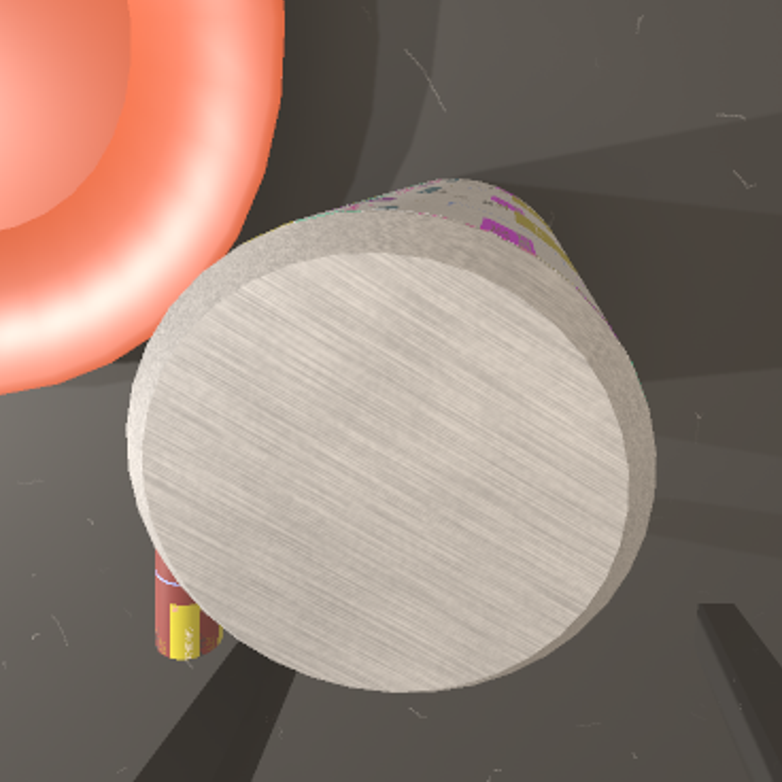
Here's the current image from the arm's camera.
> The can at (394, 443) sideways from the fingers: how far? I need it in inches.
0.5 in left
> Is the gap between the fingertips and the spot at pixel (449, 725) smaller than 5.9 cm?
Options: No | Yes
No
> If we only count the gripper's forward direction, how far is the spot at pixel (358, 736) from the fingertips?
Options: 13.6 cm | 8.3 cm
8.3 cm
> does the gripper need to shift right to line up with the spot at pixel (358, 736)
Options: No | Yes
No
